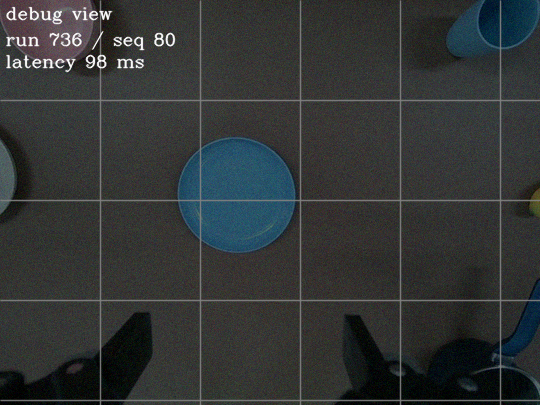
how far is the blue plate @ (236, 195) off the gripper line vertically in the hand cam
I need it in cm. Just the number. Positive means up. 2.7
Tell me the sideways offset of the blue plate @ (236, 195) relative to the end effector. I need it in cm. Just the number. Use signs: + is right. -4.7
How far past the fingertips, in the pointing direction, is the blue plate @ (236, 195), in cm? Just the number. 40.9
